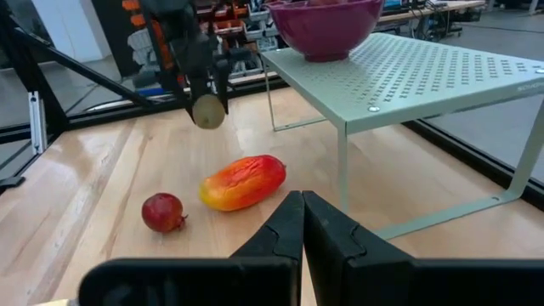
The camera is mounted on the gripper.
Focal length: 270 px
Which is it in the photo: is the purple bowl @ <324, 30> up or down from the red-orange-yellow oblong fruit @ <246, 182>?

Up

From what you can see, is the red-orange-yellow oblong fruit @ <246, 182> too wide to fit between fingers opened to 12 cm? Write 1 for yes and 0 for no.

0

